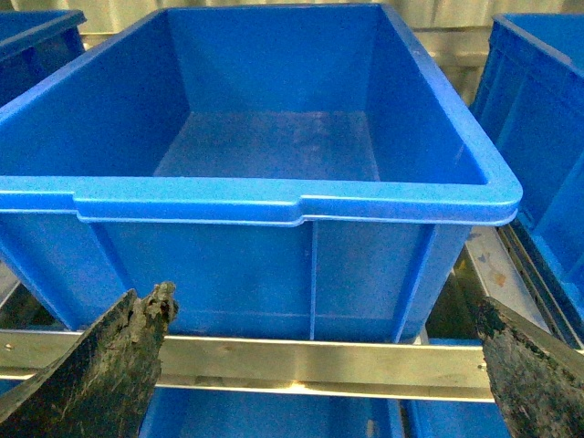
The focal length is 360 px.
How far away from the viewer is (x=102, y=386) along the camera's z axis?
0.237 ft

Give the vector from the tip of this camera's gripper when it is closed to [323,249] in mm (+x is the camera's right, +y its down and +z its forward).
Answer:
(11, -7, 115)

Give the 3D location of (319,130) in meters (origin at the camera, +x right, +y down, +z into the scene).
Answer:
(0.044, -0.149, 0.586)

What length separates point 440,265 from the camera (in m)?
0.218

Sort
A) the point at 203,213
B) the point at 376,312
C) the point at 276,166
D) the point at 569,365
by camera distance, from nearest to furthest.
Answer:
the point at 569,365, the point at 203,213, the point at 376,312, the point at 276,166

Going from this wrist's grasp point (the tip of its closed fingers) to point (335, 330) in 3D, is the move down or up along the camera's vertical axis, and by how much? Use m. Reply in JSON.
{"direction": "down", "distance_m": 0.062}

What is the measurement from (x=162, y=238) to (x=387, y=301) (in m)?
0.155

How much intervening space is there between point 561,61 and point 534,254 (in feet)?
0.628

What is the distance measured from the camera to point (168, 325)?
0.099 m

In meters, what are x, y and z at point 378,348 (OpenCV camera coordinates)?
(0.064, 0.093, 0.268)

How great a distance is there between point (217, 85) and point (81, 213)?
0.493 metres

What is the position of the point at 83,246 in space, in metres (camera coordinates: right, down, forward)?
(-0.133, 0.015, 0.229)

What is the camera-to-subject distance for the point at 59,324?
0.323 meters

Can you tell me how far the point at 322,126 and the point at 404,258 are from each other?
1.370ft

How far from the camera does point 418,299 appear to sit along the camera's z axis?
0.804 feet

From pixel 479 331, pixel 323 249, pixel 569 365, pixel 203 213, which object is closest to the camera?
pixel 569 365

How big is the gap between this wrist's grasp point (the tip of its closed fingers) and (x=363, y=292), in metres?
0.153

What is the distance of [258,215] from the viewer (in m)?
0.179

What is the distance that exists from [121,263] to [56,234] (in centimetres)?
4.2

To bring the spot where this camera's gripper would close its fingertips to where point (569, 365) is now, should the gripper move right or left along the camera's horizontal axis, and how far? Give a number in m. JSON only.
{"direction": "right", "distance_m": 0.046}

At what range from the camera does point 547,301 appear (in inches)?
13.11

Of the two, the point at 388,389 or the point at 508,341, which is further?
the point at 388,389

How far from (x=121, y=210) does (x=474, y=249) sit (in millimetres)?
321

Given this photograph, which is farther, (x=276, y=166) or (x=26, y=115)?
(x=276, y=166)

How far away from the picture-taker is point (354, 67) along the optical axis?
584 millimetres

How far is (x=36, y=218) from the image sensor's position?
0.702 feet

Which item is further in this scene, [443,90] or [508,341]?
[443,90]
